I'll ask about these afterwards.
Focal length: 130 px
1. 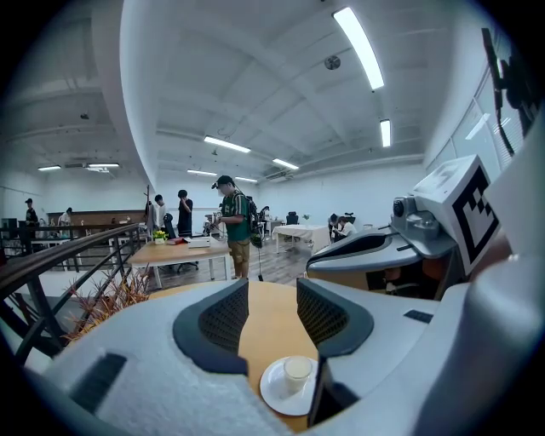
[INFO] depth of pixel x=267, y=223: 6.30 metres
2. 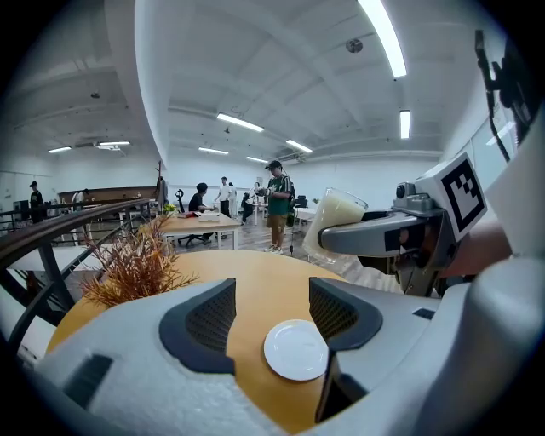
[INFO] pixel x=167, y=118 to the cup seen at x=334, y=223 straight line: 5.27 metres
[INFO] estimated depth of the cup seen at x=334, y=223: 0.13 metres
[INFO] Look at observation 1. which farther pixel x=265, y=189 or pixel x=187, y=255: Pixel x=265, y=189
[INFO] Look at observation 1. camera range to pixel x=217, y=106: 2.32 metres
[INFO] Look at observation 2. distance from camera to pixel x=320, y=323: 0.07 metres
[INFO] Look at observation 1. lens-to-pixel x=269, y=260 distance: 3.00 metres
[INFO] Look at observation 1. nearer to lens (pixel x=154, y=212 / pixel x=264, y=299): Pixel x=264, y=299
